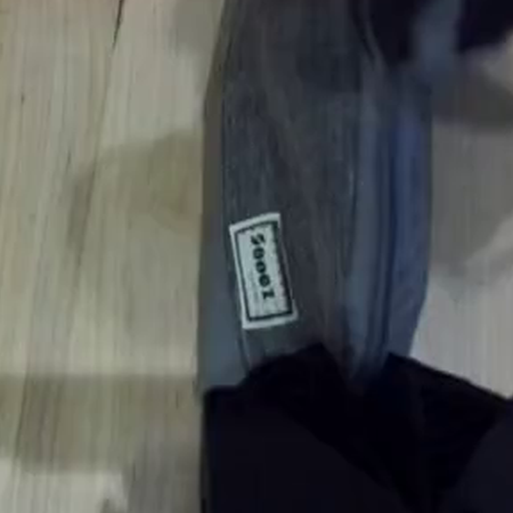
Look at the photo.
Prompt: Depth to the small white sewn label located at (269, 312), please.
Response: Roughly 21.0 cm from the viewpoint.

